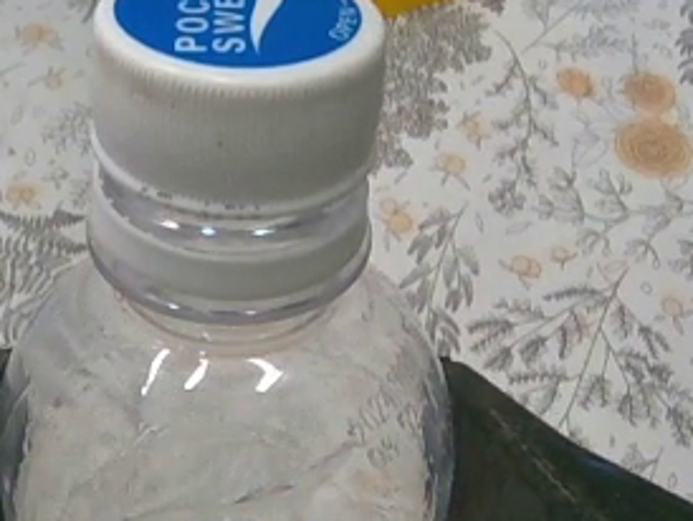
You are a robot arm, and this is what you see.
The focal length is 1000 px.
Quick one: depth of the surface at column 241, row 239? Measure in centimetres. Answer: about 10 cm
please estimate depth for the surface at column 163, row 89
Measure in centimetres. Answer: about 9 cm
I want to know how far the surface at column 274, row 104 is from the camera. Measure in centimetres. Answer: about 9 cm
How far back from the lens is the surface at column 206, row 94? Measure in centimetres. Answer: about 9 cm
